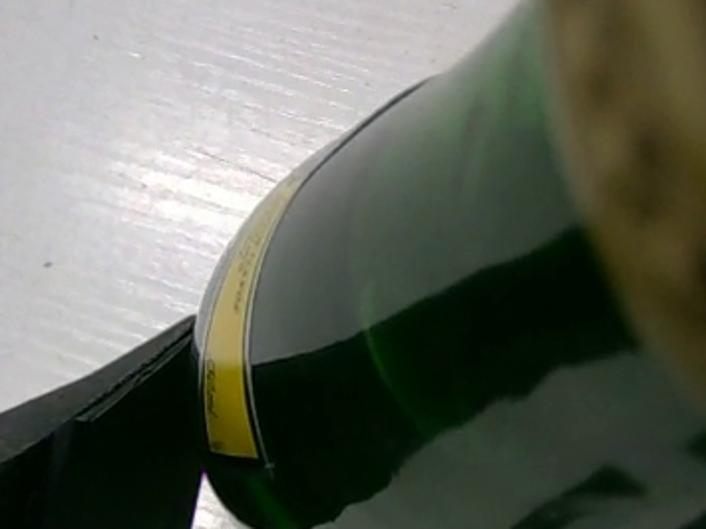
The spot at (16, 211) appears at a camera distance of 8 inches.
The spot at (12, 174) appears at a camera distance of 8 inches.
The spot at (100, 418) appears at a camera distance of 4 inches.
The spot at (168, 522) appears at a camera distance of 5 inches.
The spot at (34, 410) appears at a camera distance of 4 inches.
